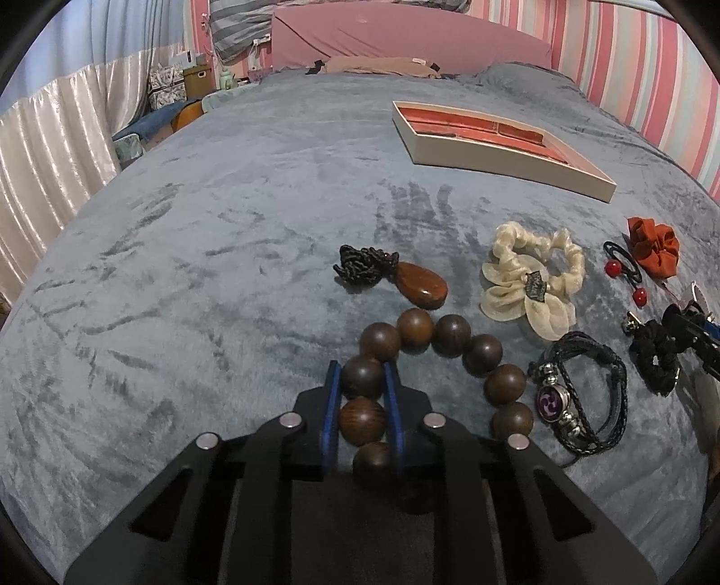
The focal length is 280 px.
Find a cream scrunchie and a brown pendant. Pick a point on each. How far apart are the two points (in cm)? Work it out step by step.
Cream scrunchie: at (506, 301), depth ≈ 14.2 cm
Brown pendant: at (423, 287), depth ≈ 15.3 cm
Offset in the image plane ≈ 4.8 cm
Depth offset = 15.3 − 14.2 = 1.1 cm
Distance = √(offset in the image plane² + depth offset²) = √(4.8² + 1.1²) = 4.9 cm
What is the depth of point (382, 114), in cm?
44.4
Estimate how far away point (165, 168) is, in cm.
30.0
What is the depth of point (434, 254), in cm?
18.0
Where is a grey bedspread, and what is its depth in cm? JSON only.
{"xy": [188, 303], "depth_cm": 14.8}
